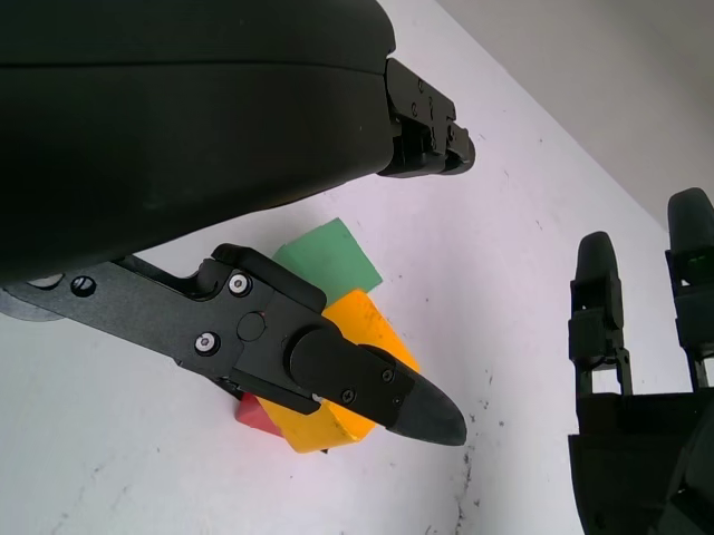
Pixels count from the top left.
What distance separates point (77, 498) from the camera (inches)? About 7.6 inches.
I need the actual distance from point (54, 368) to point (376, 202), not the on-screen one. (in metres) approx 0.249 metres
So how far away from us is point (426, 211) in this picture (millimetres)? Maybe 398 millimetres.
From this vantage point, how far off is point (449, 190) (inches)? Roughly 16.9 inches.
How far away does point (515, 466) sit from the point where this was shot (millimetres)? 337 millimetres.
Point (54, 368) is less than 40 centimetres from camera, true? Yes.
